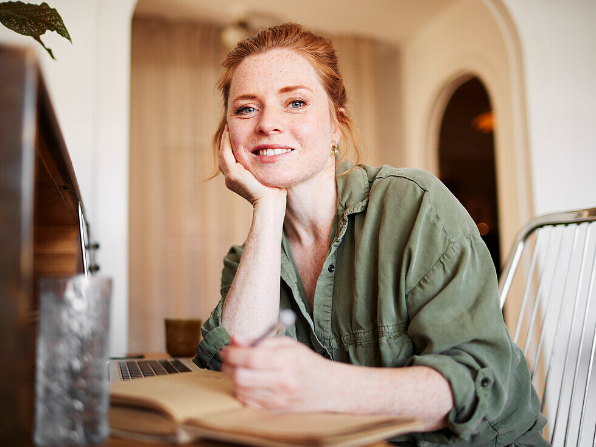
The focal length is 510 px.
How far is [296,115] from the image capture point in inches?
40.7

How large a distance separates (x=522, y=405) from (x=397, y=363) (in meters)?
0.22

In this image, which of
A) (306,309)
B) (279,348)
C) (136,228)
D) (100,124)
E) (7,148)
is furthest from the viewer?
(136,228)

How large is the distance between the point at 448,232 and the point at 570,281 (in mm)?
2050

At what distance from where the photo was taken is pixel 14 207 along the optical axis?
347 millimetres

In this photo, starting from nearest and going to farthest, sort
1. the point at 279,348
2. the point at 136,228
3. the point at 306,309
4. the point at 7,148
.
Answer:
the point at 7,148, the point at 279,348, the point at 306,309, the point at 136,228

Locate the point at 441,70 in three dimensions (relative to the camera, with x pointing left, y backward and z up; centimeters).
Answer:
(-106, -380, 113)

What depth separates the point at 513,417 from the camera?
82 cm

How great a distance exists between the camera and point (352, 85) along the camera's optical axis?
4084 mm

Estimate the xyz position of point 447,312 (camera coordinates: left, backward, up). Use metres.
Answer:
(-0.21, -0.70, -0.12)

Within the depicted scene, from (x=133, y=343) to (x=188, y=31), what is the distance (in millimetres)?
2326

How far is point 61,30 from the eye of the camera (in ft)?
3.03

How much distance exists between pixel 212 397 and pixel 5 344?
19 cm

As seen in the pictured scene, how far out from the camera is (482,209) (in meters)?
5.39

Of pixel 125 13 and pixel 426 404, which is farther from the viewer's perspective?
pixel 125 13

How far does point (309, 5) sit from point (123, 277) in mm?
2508

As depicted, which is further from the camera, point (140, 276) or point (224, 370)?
point (140, 276)

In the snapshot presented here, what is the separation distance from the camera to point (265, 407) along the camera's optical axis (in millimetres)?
463

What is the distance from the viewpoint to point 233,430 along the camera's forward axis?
0.39 metres

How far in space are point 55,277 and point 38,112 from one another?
0.49 ft

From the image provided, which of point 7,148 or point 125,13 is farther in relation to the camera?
point 125,13

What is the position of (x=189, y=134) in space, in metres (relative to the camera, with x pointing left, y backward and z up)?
(0.80, -3.77, 0.65)

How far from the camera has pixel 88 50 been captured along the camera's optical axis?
6.75 ft
